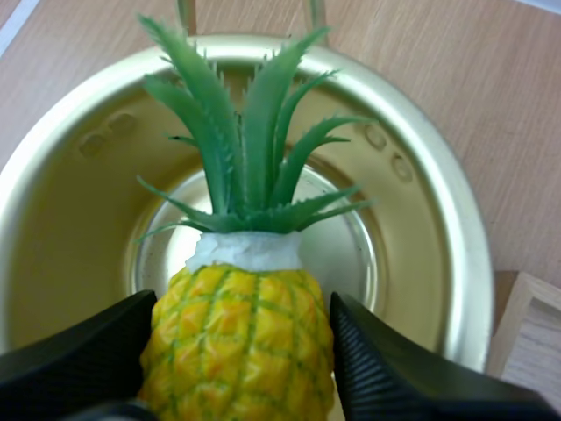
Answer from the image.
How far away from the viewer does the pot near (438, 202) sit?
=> Around 0.101 m.
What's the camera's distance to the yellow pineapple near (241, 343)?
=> Maybe 0.082 m.
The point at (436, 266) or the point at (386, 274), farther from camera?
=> The point at (386, 274), it's more distant.
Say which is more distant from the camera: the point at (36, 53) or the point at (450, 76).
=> Probably the point at (36, 53).
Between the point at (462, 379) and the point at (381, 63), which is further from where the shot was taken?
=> The point at (381, 63).
